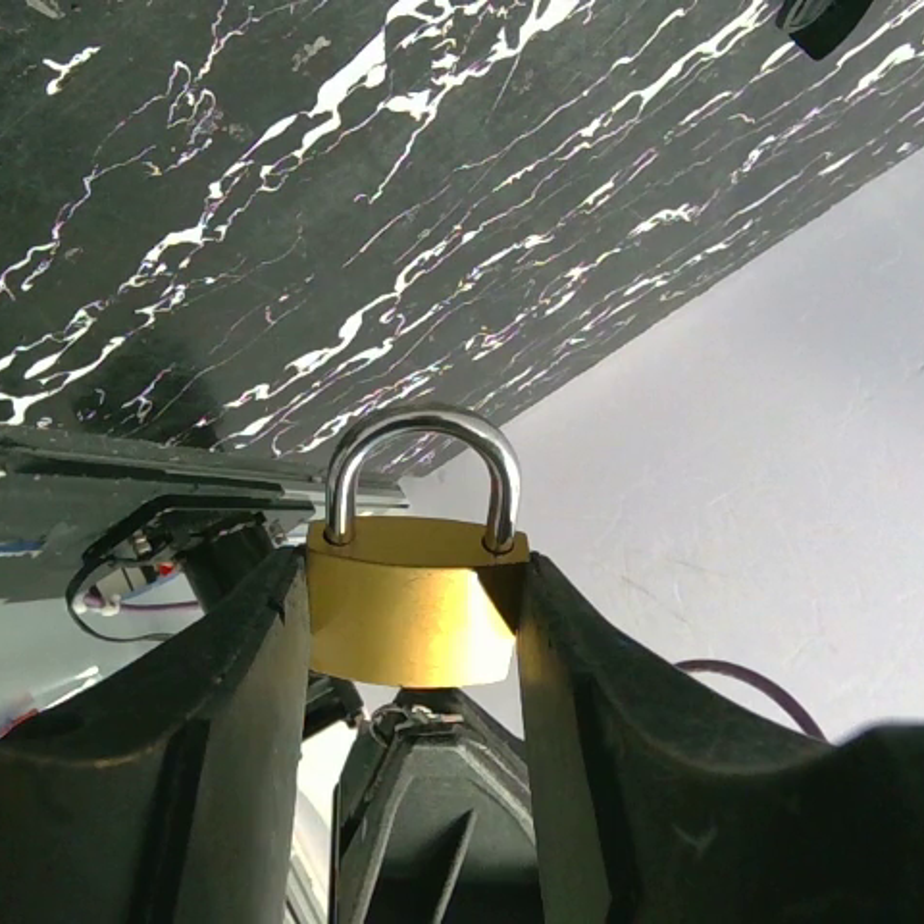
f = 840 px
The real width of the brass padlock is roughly 39 millimeters.
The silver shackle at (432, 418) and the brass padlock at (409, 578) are 26 millimeters apart.
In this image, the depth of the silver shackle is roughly 132 millimeters.
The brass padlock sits 136 millimeters from the camera.
